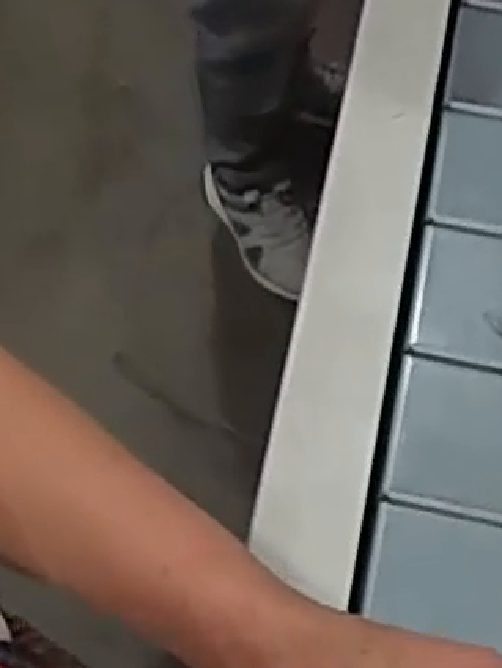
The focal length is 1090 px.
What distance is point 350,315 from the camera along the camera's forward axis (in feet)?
2.354

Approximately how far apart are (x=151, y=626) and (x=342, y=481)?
0.407m

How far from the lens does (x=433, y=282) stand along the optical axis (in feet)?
2.392

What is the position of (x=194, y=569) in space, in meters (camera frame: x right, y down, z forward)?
(-0.018, 0.074, 0.341)

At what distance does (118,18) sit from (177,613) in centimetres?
147.9

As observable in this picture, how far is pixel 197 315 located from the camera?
1737 mm

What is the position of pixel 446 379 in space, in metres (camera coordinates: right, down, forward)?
(0.124, 0.029, 0.705)

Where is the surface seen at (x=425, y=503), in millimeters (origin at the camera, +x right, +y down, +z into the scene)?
(104, 102, 663)

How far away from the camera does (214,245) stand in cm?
171.7

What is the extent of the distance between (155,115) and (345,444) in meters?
1.066

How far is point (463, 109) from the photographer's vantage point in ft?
2.655

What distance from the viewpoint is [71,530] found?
0.353 metres

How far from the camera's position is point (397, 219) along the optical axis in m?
0.738

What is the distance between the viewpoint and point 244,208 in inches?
59.97

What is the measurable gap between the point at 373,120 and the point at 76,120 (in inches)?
39.77

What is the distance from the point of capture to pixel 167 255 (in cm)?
171.8

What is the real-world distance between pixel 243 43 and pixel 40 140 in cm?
58.0

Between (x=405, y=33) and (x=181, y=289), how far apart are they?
0.753 m
